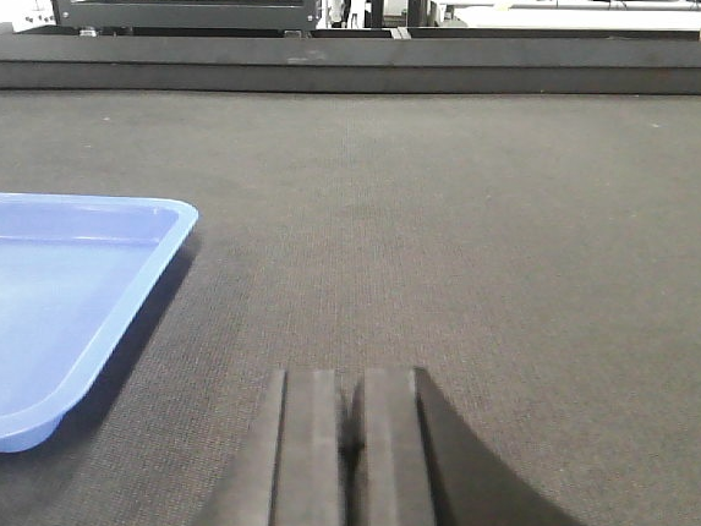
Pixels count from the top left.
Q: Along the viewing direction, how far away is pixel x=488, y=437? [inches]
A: 11.6 inches
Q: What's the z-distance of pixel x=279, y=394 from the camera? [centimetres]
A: 10.2 centimetres
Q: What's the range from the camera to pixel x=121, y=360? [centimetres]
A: 34.1 centimetres
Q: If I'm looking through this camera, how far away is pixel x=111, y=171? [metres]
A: 0.615 metres
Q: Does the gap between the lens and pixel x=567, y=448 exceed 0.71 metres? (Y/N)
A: N
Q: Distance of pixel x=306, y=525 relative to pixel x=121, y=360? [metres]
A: 0.294 metres
